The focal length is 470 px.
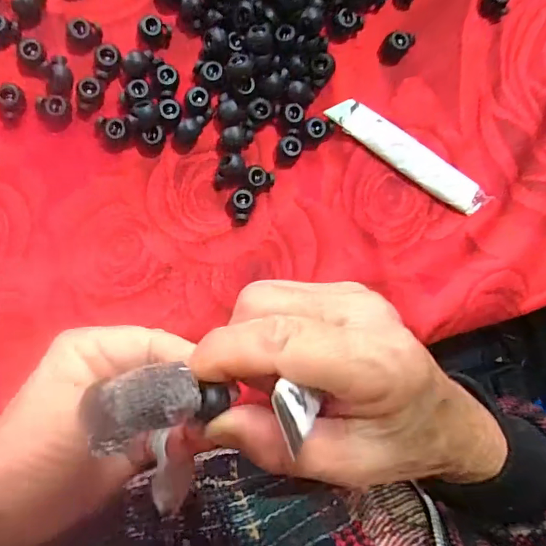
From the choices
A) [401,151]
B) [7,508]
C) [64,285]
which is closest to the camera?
[7,508]

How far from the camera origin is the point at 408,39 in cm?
29.6

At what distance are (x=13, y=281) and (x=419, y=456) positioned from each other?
222 mm

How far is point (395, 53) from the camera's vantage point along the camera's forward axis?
300 mm

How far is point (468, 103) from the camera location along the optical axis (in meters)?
0.315

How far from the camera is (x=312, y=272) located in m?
0.292

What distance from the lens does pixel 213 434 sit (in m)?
0.169

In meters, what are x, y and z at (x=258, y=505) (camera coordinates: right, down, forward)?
(-0.008, 0.118, 0.243)

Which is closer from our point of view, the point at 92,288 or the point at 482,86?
the point at 92,288

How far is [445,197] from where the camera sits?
30.4 centimetres

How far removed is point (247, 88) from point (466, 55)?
0.488 ft

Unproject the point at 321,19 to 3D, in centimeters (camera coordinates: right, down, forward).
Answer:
(2.8, -14.9, 27.8)

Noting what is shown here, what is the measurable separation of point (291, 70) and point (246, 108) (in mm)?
36

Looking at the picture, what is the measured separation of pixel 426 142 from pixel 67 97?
0.722ft

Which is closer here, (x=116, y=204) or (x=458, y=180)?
(x=116, y=204)

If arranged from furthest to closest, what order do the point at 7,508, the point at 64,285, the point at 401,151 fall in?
the point at 401,151 → the point at 64,285 → the point at 7,508

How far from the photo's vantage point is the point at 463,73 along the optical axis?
0.316 metres

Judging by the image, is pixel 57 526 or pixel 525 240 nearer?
pixel 57 526

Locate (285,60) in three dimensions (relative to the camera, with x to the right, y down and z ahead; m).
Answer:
(0.006, -0.127, 0.280)

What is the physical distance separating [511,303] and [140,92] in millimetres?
263

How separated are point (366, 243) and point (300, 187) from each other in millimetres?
54

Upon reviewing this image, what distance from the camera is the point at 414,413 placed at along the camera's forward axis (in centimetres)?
16.8

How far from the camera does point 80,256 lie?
0.263 meters
